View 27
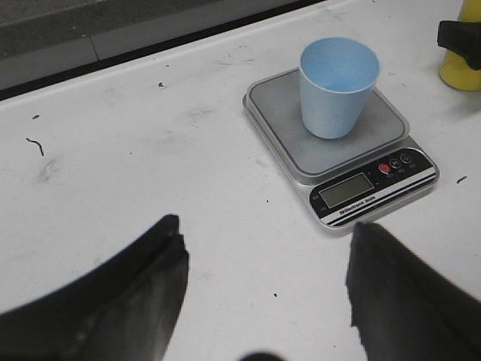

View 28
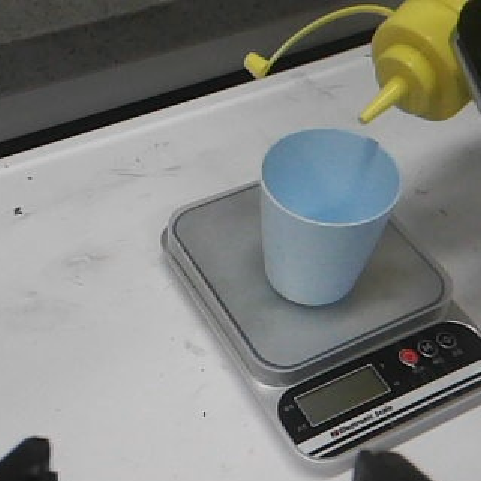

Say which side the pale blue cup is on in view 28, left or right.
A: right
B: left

A

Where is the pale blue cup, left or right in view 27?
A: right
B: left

A

